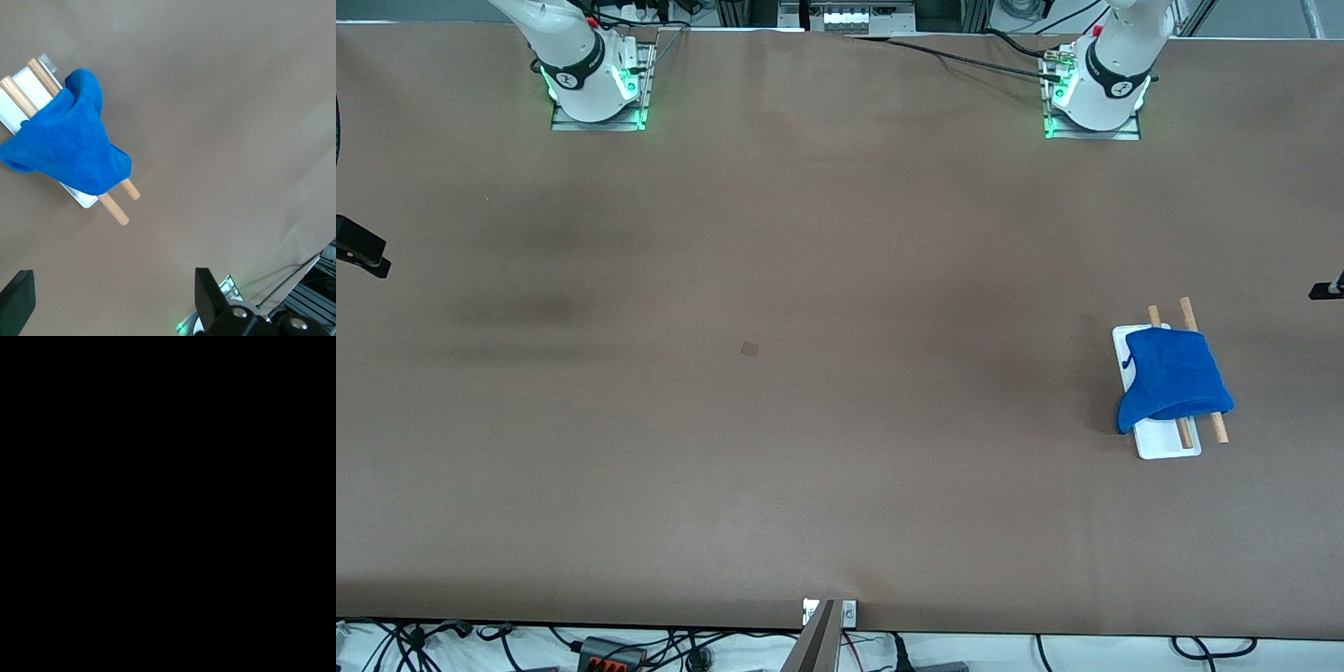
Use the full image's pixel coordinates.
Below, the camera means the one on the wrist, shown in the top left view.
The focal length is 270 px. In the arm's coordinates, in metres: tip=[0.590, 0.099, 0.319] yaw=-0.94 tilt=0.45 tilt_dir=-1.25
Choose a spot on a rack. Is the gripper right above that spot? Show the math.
Rack: at (19, 102)
Spot straight below the gripper: (46, 171)
Offset right in the picture ≈ -0.036 m
Offset up in the picture ≈ 0.107 m
Picture right, in the arm's axes = (cos(yaw), sin(yaw)) = (cos(-0.94), sin(-0.94)) = (0.590, -0.808)
Picture up, in the arm's axes = (-sin(yaw), cos(yaw)) = (0.808, 0.590)
Move = offset right × picture right + offset up × picture up = -0.036 × (0.590, -0.808) + 0.107 × (0.808, 0.590) = (0.065, 0.092) m
New position = tip + move = (0.590, 0.099) + (0.065, 0.092) = (0.655, 0.191) m
Distance to move = √(0.065² + 0.092²) = 0.113 m
Lined up (within 0.02 m)? 0.113 ≥ 0.02, so no
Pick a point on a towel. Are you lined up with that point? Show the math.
Towel: at (67, 144)
Spot straight below the gripper: (46, 171)
Offset right in the picture ≈ 0.009 m
Offset up in the picture ≈ 0.059 m
Picture right, in the arm's axes = (cos(yaw), sin(yaw)) = (cos(-0.94), sin(-0.94)) = (0.590, -0.808)
Picture up, in the arm's axes = (-sin(yaw), cos(yaw)) = (0.808, 0.590)
Move = offset right × picture right + offset up × picture up = 0.009 × (0.590, -0.808) + 0.059 × (0.808, 0.590) = (0.053, 0.028) m
New position = tip + move = (0.590, 0.099) + (0.053, 0.028) = (0.643, 0.127) m
Distance to move = √(0.053² + 0.028²) = 0.060 m
Lined up (within 0.02 m)? 0.060 ≥ 0.02, so no
